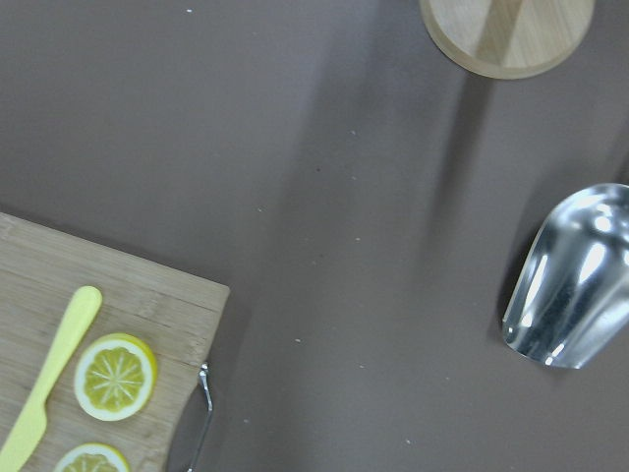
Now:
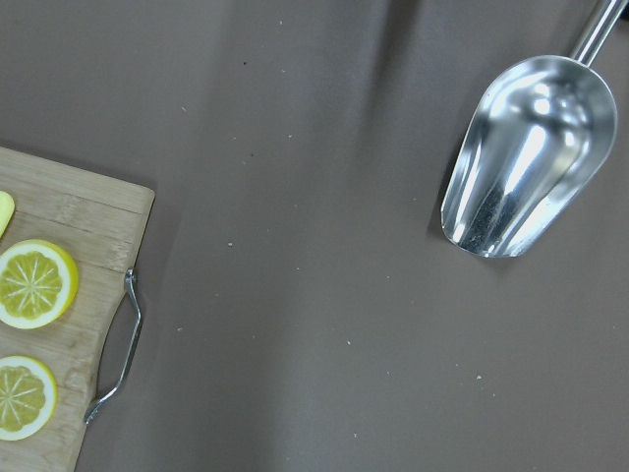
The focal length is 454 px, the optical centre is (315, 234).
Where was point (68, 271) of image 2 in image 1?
[150, 367]
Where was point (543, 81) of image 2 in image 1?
[605, 202]
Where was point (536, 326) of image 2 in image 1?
[593, 434]
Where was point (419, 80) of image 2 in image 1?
[481, 189]
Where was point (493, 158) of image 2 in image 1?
[556, 270]
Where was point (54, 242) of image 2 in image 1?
[137, 336]
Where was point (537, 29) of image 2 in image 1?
[594, 145]
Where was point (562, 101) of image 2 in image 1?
[623, 222]
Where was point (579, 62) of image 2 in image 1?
out of view
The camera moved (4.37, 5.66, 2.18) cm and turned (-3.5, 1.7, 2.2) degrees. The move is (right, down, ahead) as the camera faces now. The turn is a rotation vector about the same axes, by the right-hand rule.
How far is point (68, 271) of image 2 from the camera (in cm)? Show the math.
In image 1: (150, 367)
Lens distortion: small
Without the rotation = (150, 367) rotated by (3.5, -1.7, -2.2) degrees = (142, 345)
Parallax in x = 142 - 68 = 74 px
Pixels from centre = 142 - 315 = -173 px
Depth = (focal length × move right - pixels from centre × move ahead) / parallax = (454 × 4.37 - (-173) × 2.18) / 74 = (1983.98 - (-377.14)) / 74 = 2361.12 / 74 = 31.9 cm
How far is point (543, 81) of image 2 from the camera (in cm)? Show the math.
In image 1: (605, 202)
Lens distortion: small
Without the rotation = (605, 202) rotated by (3.5, -1.7, -2.2) degrees = (586, 164)
Parallax in y = 164 - 81 = 83 px
Pixels from centre = 164 - 234 = -70 px
Depth = (focal length × move down - pixels from centre × move ahead) / parallax = (454 × 5.66 - (-70) × 2.18) / 83 = (2569.64 - (-152.6)) / 83 = 2722.24 / 83 = 32.8 cm
